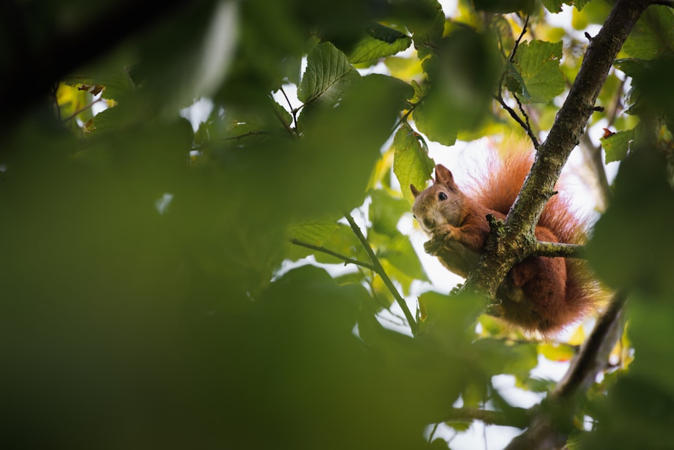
distance from camera to the thin twig at (383, 274): 65.8 centimeters.
the spot at (44, 156) distance to camera: 28.9 centimeters.
sensor-to-spot at (234, 314) distance: 29.8 centimeters.
the spot at (413, 367) camera distance: 29.9 centimeters.
distance from camera to the spot at (110, 300): 28.6 centimeters.
